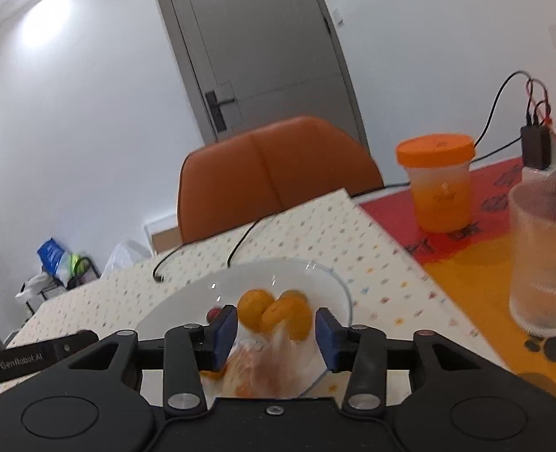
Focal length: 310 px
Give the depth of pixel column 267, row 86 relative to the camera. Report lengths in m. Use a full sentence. The distance between the lens and pixel column 267, row 86 is 1.57 m.
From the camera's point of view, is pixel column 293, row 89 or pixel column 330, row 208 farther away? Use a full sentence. In this photo, of pixel column 330, row 208 and pixel column 293, row 89, the more distant one is pixel column 293, row 89.
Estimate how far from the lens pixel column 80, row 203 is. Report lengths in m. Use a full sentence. The photo places pixel column 80, row 203 at a depth of 1.66 m.
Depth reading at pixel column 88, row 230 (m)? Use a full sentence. The camera's distance to pixel column 88, row 230 comes out to 1.72 m.
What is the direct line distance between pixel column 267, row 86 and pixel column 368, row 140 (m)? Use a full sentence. The straight-line distance between pixel column 267, row 86 and pixel column 368, row 140 is 0.65 m.
